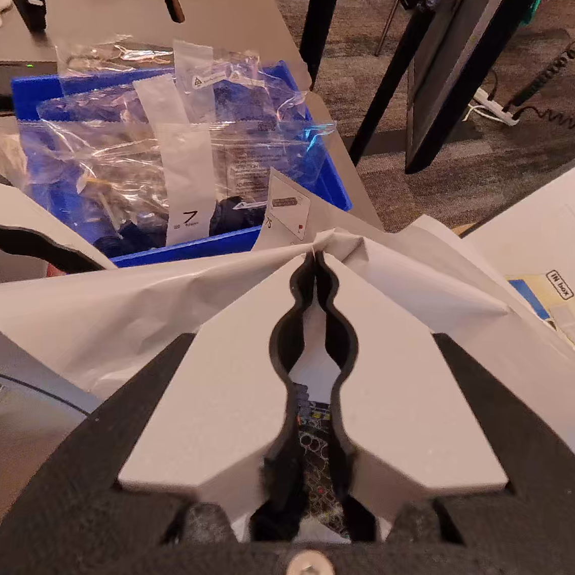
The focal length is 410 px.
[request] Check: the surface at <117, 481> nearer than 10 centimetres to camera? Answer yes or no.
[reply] yes
